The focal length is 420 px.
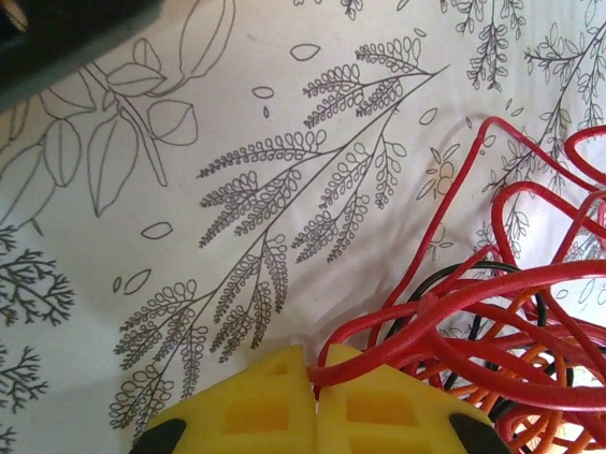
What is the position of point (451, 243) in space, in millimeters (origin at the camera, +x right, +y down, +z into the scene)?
(41, 4, 115)

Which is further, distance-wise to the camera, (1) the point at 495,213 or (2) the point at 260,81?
(1) the point at 495,213

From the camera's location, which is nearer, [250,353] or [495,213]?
[250,353]

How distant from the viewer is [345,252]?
10.0 centimetres

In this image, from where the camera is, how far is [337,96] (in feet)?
0.304

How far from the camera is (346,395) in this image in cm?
7.2

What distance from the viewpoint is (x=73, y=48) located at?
0.138 feet

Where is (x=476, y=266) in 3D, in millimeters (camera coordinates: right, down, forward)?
(48, 11, 115)

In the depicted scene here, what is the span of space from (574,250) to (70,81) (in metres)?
0.154

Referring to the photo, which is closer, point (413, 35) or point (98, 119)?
point (98, 119)

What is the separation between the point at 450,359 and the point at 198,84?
6.6cm

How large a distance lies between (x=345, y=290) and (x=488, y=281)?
3.8cm

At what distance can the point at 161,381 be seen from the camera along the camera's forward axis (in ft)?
0.276

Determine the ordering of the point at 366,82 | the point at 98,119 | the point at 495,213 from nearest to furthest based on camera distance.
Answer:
the point at 98,119 → the point at 366,82 → the point at 495,213

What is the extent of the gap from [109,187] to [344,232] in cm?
5.1

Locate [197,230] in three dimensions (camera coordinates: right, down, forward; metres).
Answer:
(-0.021, 0.001, 0.083)

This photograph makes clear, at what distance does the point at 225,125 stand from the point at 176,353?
47 mm

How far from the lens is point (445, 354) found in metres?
0.068

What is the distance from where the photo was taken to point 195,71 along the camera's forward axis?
7.8cm

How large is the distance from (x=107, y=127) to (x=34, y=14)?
0.116 feet

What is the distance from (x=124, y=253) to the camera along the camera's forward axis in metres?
0.078

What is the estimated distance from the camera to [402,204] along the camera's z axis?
10.5 centimetres

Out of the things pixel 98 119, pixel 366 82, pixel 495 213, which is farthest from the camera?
pixel 495 213
